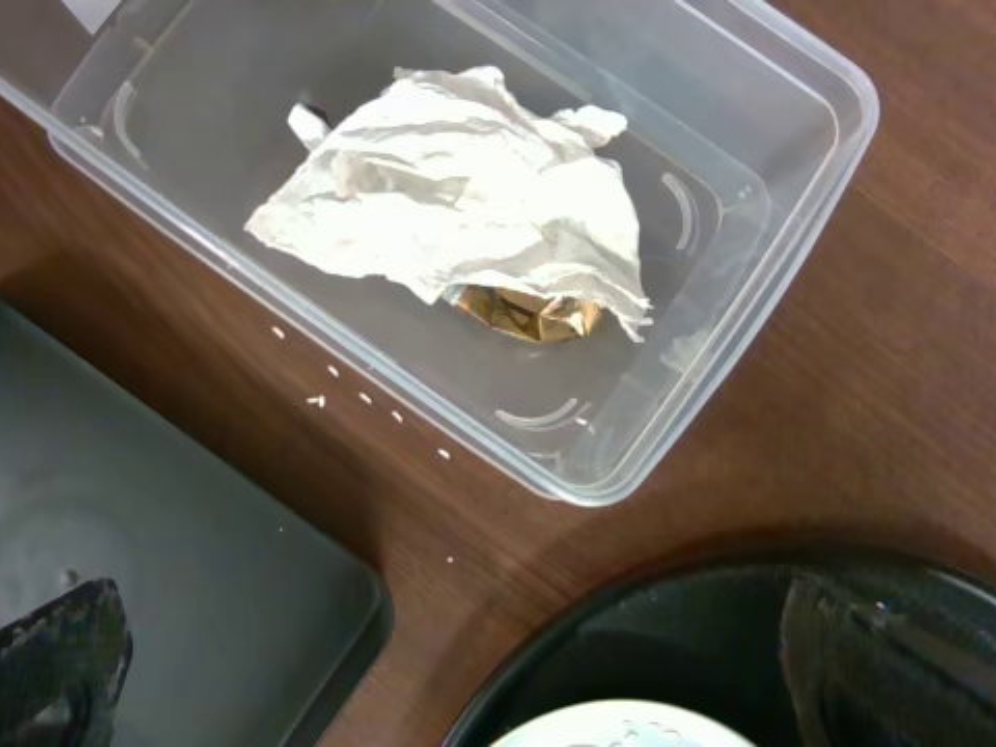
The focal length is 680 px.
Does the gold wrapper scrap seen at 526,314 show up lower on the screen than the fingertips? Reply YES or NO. NO
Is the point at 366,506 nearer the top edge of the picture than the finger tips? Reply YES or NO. YES
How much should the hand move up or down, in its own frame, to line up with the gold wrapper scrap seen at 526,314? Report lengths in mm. down 36
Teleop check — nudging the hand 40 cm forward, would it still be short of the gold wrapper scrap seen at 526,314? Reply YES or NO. NO
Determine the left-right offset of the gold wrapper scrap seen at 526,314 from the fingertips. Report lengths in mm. right 29
